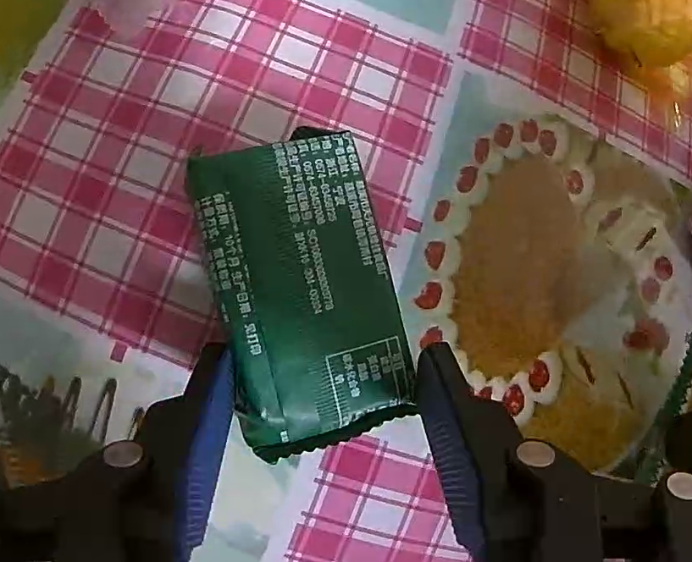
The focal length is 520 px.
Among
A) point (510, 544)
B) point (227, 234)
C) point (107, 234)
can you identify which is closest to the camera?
point (510, 544)

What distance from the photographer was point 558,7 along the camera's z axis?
172 millimetres

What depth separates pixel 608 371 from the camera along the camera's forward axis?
0.158m

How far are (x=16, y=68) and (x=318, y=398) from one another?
136mm

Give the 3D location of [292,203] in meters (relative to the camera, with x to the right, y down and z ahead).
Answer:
(-0.012, -0.017, 0.116)

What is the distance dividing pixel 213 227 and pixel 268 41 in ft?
0.240

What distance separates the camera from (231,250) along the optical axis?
112mm

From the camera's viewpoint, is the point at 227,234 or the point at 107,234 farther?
the point at 107,234

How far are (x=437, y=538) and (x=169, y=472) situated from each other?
9.8cm

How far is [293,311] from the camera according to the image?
114 millimetres

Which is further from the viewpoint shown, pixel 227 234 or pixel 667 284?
pixel 667 284

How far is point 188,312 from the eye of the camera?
5.36 inches

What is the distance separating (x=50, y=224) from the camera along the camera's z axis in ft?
0.429

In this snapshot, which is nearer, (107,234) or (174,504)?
(174,504)

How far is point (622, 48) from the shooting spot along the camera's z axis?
15.3cm

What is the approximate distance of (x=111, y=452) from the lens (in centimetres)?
7.7

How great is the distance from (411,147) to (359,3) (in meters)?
0.054

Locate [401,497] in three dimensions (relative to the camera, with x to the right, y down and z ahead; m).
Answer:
(0.016, 0.063, 0.142)

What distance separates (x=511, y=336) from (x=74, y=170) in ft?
0.455

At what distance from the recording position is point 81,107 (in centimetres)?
13.6

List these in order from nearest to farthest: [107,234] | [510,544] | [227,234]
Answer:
1. [510,544]
2. [227,234]
3. [107,234]

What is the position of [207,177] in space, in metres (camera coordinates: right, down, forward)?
(-0.031, -0.023, 0.111)
